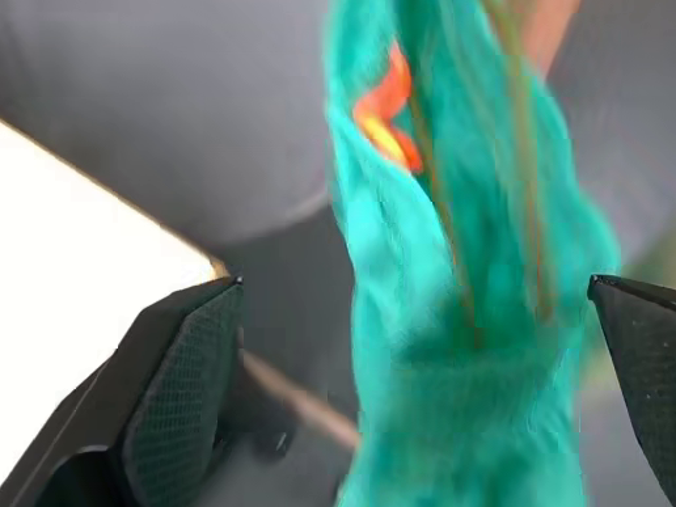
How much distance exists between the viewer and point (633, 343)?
9.0cm

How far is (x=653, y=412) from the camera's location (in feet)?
0.277

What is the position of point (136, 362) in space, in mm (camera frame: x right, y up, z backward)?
(-28, -15, -72)

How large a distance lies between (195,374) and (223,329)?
1.7cm

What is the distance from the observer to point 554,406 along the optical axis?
0.105 meters

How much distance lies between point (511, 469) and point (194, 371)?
0.236 feet

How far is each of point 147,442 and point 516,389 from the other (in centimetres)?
7.1

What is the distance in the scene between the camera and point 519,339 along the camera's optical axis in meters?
0.117

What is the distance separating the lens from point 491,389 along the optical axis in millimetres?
105

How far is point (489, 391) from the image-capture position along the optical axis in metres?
0.105

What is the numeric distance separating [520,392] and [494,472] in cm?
2.3

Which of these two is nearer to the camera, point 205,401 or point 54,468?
point 54,468

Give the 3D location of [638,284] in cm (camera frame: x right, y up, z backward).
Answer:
(5.6, -0.6, -9.4)

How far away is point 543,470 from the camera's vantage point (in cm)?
10.7

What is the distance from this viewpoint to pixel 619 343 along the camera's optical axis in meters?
0.096

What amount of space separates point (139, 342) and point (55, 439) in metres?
0.017

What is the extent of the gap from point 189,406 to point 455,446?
0.064 metres

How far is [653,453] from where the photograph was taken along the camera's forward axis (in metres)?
0.084

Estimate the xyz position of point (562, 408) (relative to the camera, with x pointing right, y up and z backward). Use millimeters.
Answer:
(47, -33, -107)

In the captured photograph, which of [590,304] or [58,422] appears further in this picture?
[590,304]
